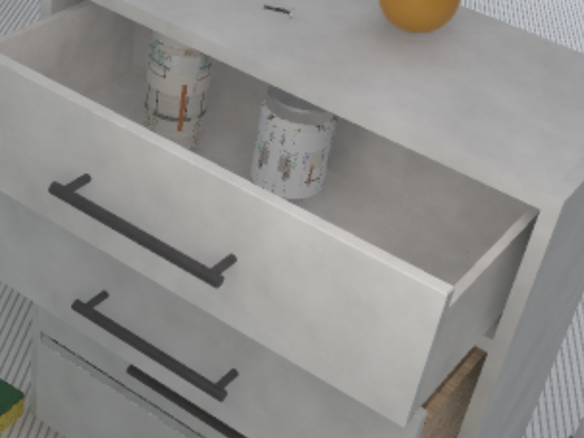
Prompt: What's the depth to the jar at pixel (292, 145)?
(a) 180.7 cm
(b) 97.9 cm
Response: b

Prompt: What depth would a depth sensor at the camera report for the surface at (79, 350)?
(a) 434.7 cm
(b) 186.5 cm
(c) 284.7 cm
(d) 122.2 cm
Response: d

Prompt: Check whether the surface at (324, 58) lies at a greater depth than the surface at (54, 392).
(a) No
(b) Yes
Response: a

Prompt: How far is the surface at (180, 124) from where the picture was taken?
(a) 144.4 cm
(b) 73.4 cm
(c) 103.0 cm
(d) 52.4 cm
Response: c

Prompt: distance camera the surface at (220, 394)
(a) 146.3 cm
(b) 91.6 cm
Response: b

